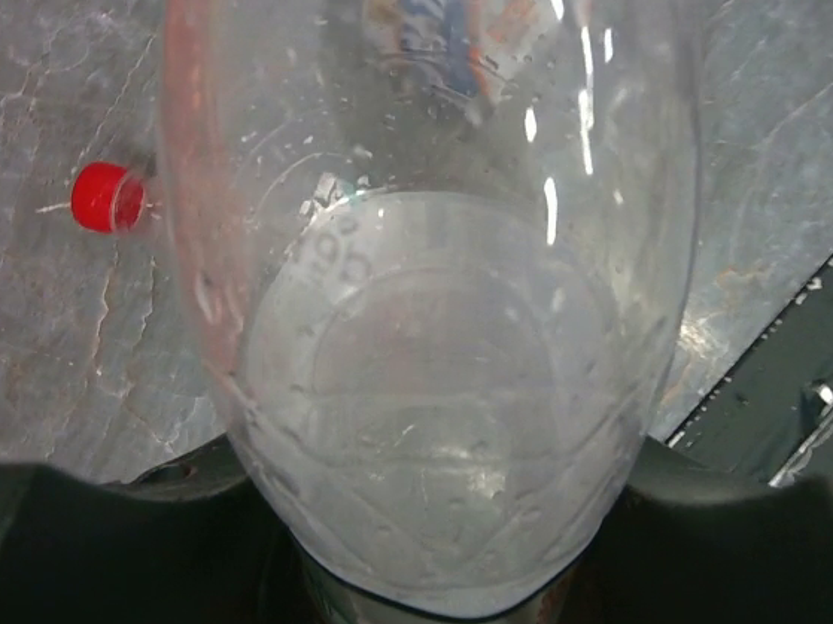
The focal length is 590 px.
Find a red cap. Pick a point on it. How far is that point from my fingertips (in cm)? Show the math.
Where the fingertips would meet: at (437, 364), depth ≈ 14.9 cm
Red cap: at (106, 189), depth ≈ 25.5 cm
Ahead = object depth − fingertip depth = 25.5 − 14.9 = 10.6 cm
Right of the fingertips ≈ -14.7 cm
Down from the fingertips ≈ -6.3 cm
Distance = √(ahead² + right² + down²) = √(10.6² + (-14.7)² + (-6.3)²) = 19.2 cm
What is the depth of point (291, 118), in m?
0.26
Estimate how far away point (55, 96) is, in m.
0.29
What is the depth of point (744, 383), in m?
0.33
